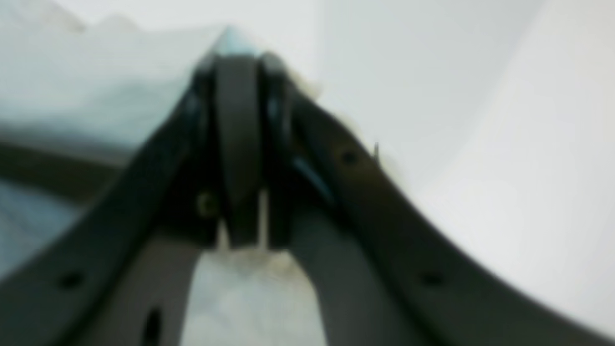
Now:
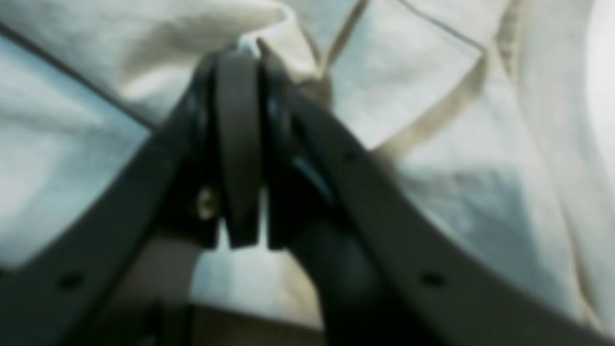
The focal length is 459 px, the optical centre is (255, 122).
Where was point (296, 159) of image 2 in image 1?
on the gripper
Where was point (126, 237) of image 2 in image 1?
on the gripper
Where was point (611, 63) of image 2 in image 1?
out of view
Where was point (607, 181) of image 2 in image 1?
out of view
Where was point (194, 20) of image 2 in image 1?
out of view
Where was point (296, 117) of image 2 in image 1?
on the gripper
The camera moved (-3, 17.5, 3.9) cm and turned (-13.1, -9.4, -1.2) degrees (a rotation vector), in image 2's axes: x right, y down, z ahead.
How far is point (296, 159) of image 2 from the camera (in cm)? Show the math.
Same point in image 1: it moves with the camera, so can't triangulate
Estimated depth ≈ 8.9 cm
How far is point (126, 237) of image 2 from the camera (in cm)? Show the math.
Same point in image 1: it moves with the camera, so can't triangulate
Estimated depth ≈ 6.6 cm
